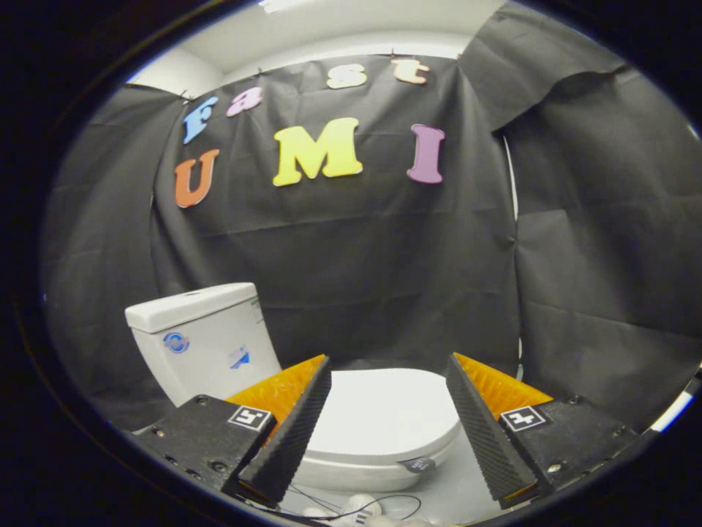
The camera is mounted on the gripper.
[INFO] the tank @ (205, 339) camera depth (inches): 14.8
[INFO] point (232, 324) distance to camera (inches): 19.0
[INFO] the black cloth wall @ (372, 263) distance to camera (inches): 39.6
[INFO] which nearer point (222, 369) vs point (202, 260): point (222, 369)
[INFO] depth at point (262, 291) (inches): 42.3
